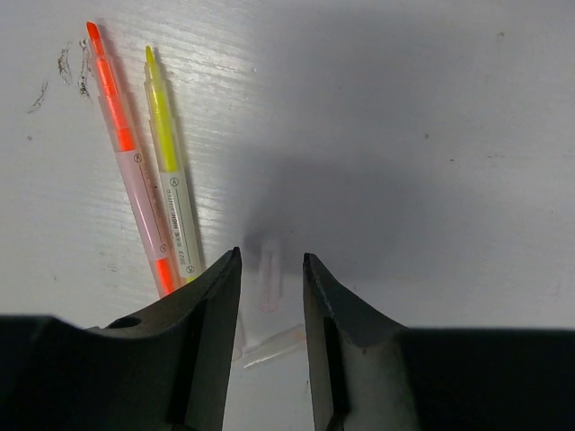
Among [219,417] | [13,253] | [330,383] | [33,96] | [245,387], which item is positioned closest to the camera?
[330,383]

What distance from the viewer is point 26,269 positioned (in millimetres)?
164

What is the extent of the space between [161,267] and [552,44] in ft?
0.595

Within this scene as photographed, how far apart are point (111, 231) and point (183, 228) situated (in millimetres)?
33

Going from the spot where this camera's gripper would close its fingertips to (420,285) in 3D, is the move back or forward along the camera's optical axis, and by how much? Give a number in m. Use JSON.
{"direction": "forward", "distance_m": 0.022}

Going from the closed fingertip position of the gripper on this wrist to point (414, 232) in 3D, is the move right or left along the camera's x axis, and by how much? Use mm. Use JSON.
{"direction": "right", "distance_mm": 65}

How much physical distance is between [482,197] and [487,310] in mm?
62

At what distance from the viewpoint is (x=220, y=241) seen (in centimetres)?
16.0

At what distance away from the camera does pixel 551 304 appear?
177 millimetres

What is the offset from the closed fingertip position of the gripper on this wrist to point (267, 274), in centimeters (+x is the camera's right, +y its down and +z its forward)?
(-0.3, 0.9, 1.8)

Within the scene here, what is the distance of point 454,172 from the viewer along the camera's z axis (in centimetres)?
15.0

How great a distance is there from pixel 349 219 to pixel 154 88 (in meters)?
0.096

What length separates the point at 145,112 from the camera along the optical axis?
139mm

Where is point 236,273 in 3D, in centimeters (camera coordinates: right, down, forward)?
(-1.9, 2.1, 13.3)

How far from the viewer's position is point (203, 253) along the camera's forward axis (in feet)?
0.534

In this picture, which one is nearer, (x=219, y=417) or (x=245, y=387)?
(x=219, y=417)

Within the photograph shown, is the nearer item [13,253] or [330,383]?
[330,383]

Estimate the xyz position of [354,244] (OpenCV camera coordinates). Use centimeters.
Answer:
(3.1, 1.2, 16.2)

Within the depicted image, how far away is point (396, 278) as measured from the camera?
0.170 meters

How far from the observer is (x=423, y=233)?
16.1cm

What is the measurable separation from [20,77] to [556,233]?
0.238 metres

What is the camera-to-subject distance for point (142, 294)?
0.558 ft

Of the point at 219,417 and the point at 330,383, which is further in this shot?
the point at 219,417

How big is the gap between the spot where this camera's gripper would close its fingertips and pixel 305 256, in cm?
1.6

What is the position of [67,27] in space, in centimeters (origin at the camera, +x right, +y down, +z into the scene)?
(-8.0, -7.0, 12.7)

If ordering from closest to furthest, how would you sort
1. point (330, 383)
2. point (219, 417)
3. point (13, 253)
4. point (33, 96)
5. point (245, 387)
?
point (330, 383) → point (219, 417) → point (33, 96) → point (13, 253) → point (245, 387)

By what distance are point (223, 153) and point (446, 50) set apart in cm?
9.5
